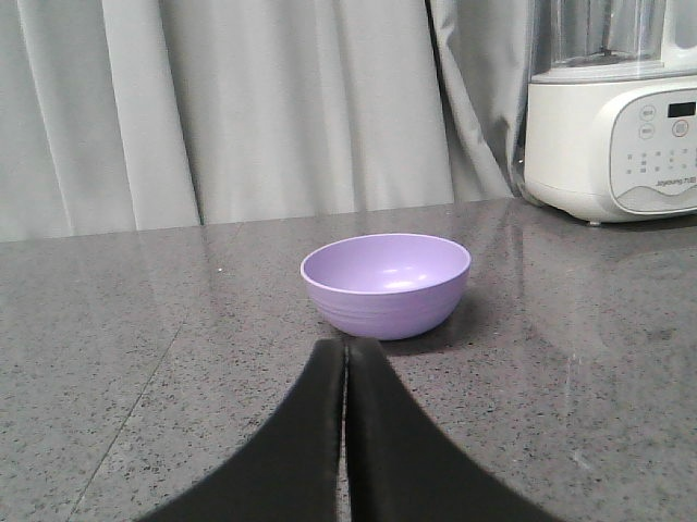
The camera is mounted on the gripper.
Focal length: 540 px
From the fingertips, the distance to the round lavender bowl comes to 36 cm.
